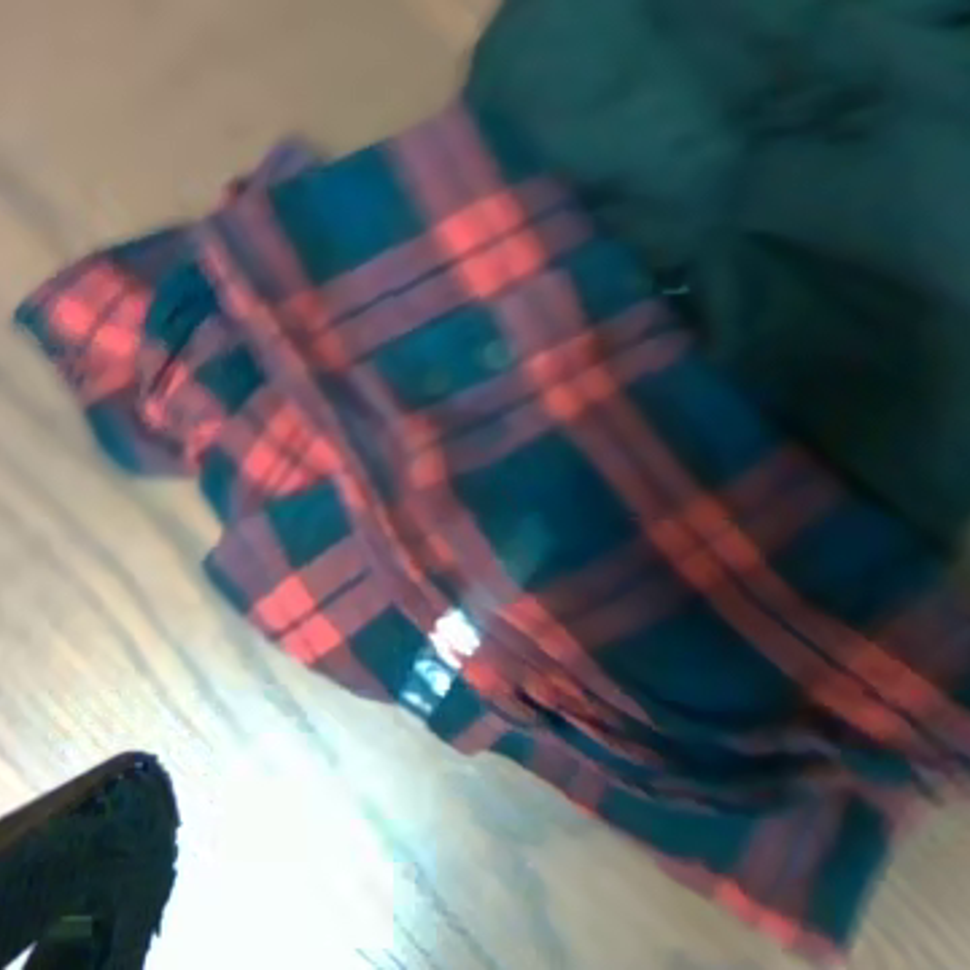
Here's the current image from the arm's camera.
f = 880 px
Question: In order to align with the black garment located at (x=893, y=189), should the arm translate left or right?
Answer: right

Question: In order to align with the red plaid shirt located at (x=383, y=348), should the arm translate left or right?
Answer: left

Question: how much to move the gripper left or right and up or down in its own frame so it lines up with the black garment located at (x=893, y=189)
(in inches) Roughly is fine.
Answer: right by 5 inches / up by 1 inch

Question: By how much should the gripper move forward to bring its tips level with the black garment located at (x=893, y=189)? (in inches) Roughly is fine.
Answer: 11 inches

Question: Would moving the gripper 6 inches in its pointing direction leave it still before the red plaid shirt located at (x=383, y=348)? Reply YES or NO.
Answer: YES

